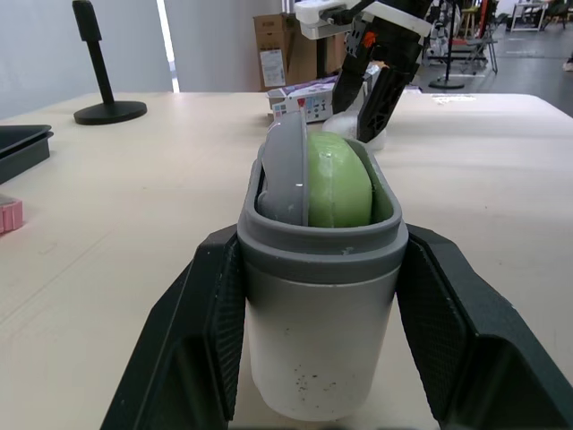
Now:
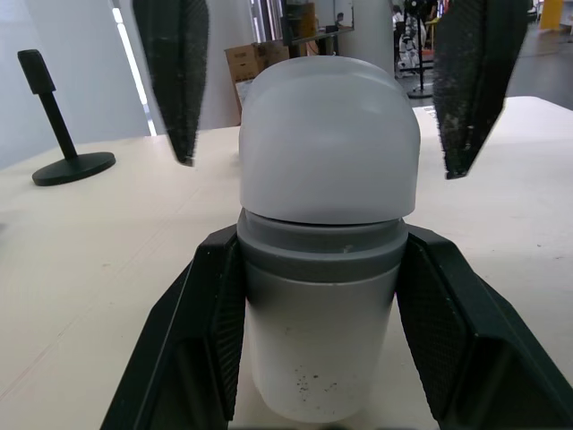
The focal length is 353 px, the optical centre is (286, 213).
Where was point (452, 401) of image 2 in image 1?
on the gripper
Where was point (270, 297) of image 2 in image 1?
on the gripper
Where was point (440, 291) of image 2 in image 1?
on the gripper
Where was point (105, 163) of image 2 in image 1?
[137, 111]
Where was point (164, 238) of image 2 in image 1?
[190, 176]
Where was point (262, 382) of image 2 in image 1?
on the gripper
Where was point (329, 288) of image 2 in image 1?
moved
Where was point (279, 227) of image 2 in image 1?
moved
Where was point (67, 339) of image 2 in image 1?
[117, 232]
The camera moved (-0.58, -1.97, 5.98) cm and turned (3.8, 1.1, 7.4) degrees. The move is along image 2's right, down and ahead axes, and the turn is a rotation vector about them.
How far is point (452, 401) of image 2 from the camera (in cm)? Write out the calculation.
In image 1: it moves with the camera, so can't triangulate
Estimated depth ≈ 6.5 cm
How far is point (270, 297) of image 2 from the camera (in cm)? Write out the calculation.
In image 1: it moves with the camera, so can't triangulate
Estimated depth ≈ 8.0 cm
